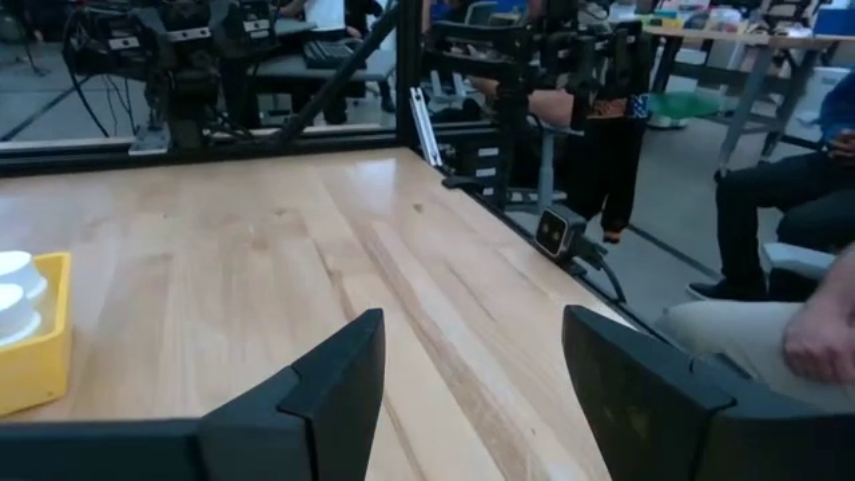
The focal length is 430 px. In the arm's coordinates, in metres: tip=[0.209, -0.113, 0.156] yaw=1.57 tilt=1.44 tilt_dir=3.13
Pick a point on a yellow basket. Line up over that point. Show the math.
Yellow basket: pixel (36, 358)
Going straight down, the gripper lands: below the picture
Gap right in the picture: about -0.238 m
Gap up in the picture: about 0.106 m
Picture right, in the arm's axes = (cos(yaw), sin(yaw)) = (cos(1.57), sin(1.57)) = (0.001, 1.000)
Picture up, in the arm's axes = (-sin(yaw), cos(yaw)) = (-1.000, 0.001)
Move = gap right * picture right + gap up * picture up = -0.238 * (0.001, 1.000) + 0.106 * (-1.000, 0.001) = (-0.106, -0.238) m
New position = tip + move = (0.209, -0.113) + (-0.106, -0.238) = (0.103, -0.351) m
Distance to move = sqrt((-0.106)^2 + (-0.238)^2) = 0.261 m
Already lined up (within 0.02 m)? 0.261 >= 0.02, so no
